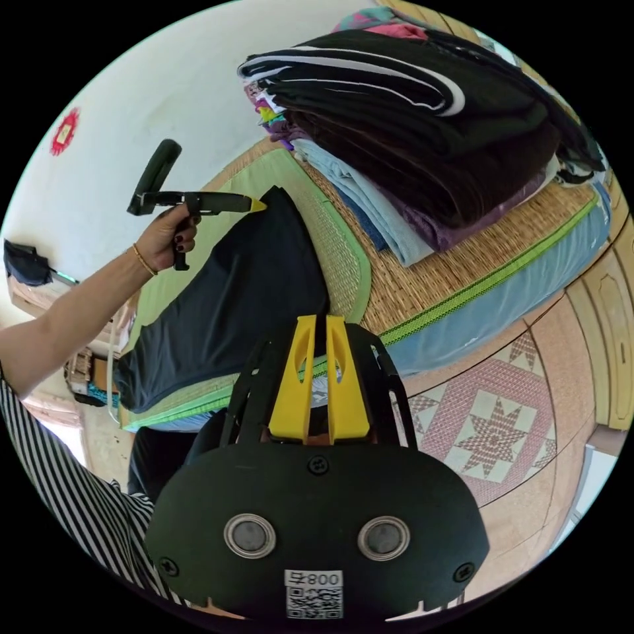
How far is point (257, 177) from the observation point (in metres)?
0.368

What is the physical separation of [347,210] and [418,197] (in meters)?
0.130

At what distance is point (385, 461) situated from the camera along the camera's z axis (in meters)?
0.043

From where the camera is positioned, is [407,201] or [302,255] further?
[302,255]

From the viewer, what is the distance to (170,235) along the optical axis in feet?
0.587

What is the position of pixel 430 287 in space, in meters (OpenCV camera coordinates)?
(0.093, -0.028, 0.138)

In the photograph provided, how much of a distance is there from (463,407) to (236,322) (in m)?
0.650

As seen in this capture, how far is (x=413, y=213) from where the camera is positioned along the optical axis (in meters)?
0.121

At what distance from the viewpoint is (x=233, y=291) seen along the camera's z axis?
246 millimetres

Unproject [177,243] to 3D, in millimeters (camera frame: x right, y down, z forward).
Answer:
(-197, -107, 198)

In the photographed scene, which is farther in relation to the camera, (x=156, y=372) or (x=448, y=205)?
(x=156, y=372)

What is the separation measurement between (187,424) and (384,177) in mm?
487

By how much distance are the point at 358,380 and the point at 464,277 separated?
133 millimetres

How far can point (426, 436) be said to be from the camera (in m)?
0.460

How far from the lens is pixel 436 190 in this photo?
8.1 centimetres

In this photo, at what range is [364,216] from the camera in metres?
0.166

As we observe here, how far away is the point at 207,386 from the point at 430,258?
0.323m

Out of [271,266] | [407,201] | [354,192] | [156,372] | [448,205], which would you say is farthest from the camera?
[156,372]

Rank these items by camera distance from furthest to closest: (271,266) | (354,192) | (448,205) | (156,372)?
(156,372)
(271,266)
(354,192)
(448,205)

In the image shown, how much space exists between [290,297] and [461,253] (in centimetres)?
18.1

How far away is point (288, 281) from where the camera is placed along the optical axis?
21.1 cm

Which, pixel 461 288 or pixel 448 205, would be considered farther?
pixel 461 288

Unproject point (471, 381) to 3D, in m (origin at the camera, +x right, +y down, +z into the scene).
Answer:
(0.472, 0.189, 0.441)
